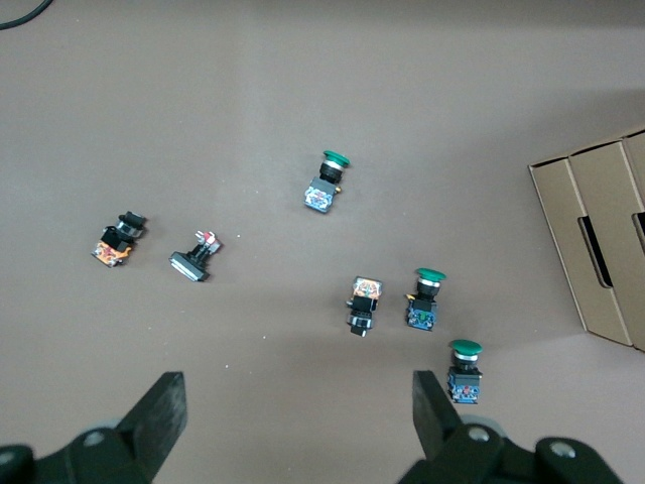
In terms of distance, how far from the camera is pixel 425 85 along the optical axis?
1.735ft

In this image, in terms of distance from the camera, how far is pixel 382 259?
53.5 centimetres

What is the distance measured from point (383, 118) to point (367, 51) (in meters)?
0.094

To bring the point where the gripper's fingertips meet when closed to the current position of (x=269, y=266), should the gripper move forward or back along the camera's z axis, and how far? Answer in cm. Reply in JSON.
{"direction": "forward", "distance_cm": 37.5}

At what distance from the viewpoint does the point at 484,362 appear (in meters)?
0.534

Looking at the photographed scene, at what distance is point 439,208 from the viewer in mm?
532

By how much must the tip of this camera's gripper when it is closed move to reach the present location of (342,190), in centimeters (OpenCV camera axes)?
(3.4, -13.3, 37.1)

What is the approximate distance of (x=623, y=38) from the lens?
52.1cm

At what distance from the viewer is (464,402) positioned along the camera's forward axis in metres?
0.511

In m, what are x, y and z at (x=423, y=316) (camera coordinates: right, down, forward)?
(0.129, 0.095, 0.511)

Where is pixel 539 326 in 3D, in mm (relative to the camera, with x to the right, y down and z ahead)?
(294, 113, 531)

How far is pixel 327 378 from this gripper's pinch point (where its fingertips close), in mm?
397

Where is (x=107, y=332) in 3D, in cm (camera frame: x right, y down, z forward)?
(-30.7, 12.5, 54.7)

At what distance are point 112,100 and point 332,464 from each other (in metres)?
0.595

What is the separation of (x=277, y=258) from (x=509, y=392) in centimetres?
36.9

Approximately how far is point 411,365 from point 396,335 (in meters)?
0.047

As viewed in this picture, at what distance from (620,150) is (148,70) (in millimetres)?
575

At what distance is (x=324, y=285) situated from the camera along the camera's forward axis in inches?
21.16

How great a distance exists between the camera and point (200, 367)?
0.544 m

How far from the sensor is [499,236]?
530mm

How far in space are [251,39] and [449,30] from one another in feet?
0.892

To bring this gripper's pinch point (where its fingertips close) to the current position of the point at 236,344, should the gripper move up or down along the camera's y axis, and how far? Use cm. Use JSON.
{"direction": "down", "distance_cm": 8.1}
